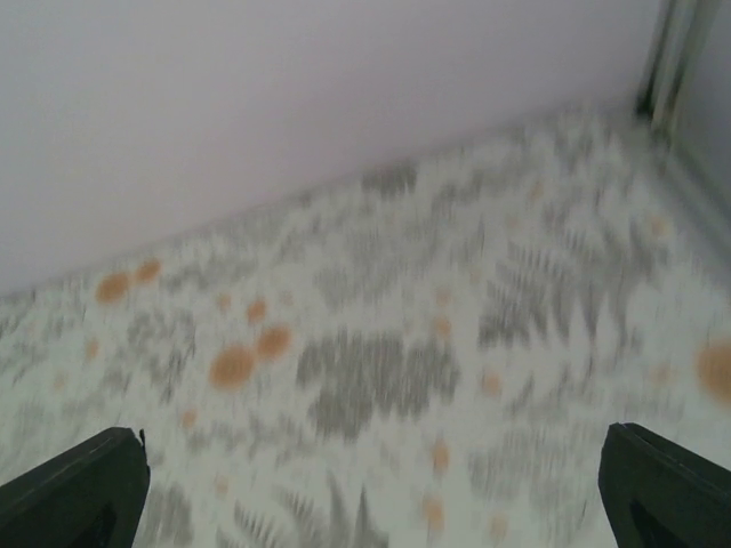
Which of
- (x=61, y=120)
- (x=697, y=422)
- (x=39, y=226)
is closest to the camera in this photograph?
(x=697, y=422)

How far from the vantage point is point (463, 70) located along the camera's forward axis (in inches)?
16.12

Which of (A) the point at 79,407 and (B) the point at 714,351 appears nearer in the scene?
(B) the point at 714,351

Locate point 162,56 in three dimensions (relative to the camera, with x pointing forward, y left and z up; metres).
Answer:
(0.351, 0.145, 0.156)

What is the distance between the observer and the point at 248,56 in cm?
36.3

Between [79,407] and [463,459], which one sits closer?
[463,459]

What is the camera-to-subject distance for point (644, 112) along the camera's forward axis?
46.1 cm

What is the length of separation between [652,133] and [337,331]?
33.6cm

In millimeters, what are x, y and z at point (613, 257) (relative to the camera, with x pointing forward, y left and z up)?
(373, -190, 13)

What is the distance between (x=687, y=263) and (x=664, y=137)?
5.73 inches

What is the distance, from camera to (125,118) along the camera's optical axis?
15.14 inches

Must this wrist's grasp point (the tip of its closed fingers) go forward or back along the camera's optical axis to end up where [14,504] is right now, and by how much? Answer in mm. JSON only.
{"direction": "back", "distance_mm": 31}

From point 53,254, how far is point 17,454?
19.2cm

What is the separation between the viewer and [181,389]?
414mm

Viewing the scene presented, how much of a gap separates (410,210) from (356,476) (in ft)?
0.759

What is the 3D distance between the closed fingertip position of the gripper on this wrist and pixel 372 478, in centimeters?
26.3

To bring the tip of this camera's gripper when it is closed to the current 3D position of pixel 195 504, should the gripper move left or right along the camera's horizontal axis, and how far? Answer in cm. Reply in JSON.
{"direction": "left", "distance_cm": 12.8}

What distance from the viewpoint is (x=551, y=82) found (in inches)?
17.25

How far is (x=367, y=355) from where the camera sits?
386mm

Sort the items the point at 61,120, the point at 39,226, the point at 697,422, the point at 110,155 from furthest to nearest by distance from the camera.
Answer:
the point at 39,226
the point at 110,155
the point at 61,120
the point at 697,422

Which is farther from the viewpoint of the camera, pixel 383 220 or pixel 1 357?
pixel 1 357

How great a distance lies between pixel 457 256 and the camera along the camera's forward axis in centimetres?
41.0

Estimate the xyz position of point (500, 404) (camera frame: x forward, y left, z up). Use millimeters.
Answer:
(339, -94, -91)

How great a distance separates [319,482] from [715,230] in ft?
1.147

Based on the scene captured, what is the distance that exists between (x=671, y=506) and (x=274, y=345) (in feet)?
1.184

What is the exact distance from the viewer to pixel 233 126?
411 mm

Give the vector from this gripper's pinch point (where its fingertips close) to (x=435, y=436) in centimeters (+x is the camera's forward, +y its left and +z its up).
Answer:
(24.5, -4.7, -7.8)
